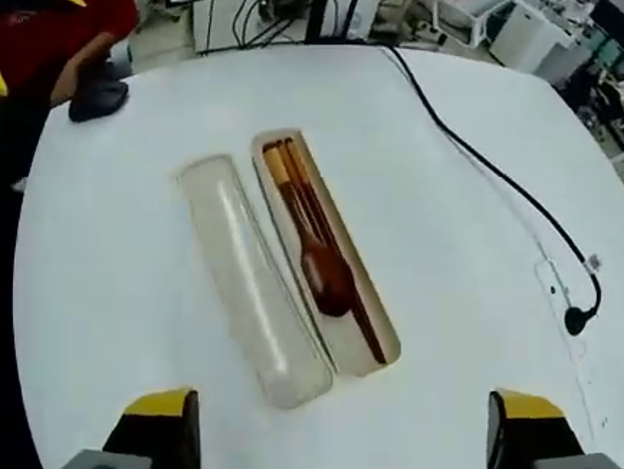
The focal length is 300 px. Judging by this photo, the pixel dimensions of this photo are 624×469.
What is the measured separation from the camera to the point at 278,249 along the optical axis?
0.848ft

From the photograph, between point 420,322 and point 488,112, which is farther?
point 488,112

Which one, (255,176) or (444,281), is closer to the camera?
(444,281)

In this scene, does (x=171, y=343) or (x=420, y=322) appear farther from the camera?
(x=420, y=322)

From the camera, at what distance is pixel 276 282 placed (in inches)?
9.62

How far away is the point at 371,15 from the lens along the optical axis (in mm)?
1646

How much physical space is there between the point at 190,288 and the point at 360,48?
1.551ft

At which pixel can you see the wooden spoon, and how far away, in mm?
(318, 252), 244 mm

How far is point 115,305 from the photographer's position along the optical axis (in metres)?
0.21

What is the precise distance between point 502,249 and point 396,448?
242 millimetres

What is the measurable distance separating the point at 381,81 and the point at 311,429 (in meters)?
0.45

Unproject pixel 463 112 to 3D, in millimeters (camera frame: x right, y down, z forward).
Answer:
(237, -201, 417)

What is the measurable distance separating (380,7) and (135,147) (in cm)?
211.8

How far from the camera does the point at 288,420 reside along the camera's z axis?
19.4cm

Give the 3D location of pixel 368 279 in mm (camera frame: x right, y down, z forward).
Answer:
(45, 36, 235)

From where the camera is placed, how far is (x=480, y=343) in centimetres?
24.2

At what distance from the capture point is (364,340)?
227mm

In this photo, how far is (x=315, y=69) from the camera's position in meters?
0.40
